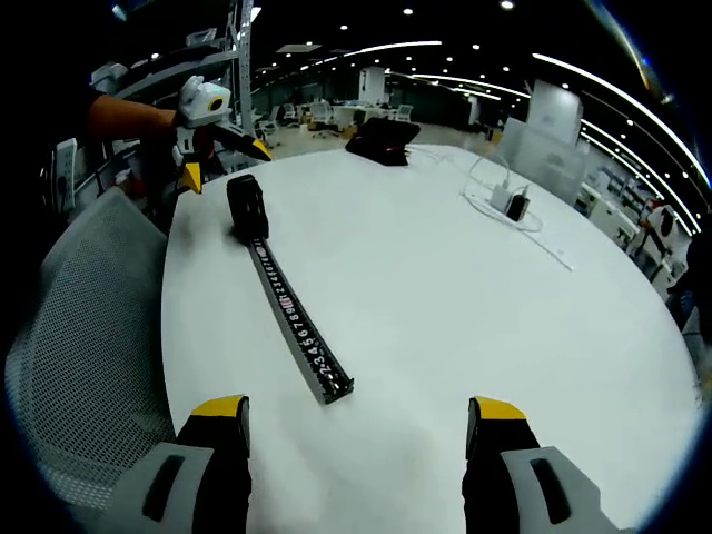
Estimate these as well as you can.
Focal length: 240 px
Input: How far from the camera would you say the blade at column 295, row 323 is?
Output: Close to 20.3 cm.
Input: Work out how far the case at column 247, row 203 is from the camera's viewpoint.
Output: Looks like 28.1 cm.
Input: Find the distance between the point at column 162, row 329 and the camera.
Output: Approximately 18.4 cm.
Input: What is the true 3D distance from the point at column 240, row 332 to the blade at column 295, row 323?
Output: Straight line: 5.3 cm.
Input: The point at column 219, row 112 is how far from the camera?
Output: It's roughly 25.5 cm from the lens.
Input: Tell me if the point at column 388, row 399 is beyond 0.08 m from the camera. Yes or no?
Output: yes
